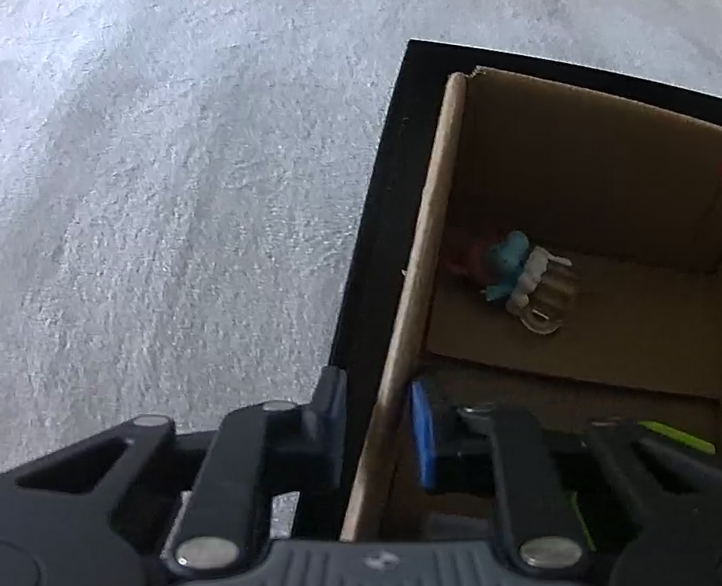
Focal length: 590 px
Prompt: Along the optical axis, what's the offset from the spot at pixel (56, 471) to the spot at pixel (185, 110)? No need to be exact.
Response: 25 centimeters

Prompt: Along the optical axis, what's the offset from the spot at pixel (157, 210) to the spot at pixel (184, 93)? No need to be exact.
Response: 5 centimeters

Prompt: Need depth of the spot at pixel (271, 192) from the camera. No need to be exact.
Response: 29 centimeters

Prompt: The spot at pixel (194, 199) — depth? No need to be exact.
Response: 29 centimeters

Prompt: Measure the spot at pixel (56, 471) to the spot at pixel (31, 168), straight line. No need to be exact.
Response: 28 centimeters

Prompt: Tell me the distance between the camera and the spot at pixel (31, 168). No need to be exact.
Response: 30 centimeters

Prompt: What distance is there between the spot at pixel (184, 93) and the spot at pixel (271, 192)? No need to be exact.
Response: 11 centimeters

